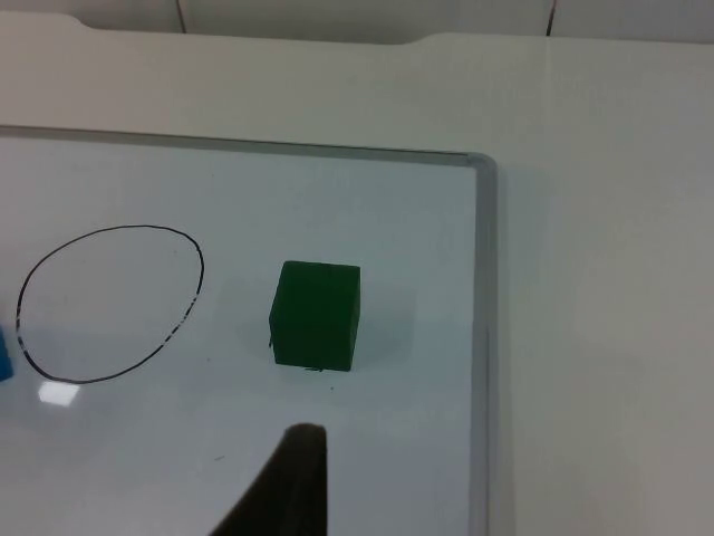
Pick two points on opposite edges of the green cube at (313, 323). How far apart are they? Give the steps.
Physical size ≈ 6.6 cm
Edge pixels: (309, 368), (319, 263)
Apparent size = √((319 - 309)² + (368 - 263)²) = 105 px
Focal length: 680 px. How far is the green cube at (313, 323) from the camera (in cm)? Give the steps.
Depth = focal length × physical size / apparent size = 680 × 6.6 / 105 = 42.7 cm
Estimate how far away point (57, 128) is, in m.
0.613
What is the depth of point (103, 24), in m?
0.769
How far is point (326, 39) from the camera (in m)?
0.749
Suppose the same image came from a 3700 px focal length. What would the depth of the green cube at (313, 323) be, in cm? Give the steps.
Depth = focal length × physical size / apparent size = 3700 × 6.6 / 105 = 232.6 cm
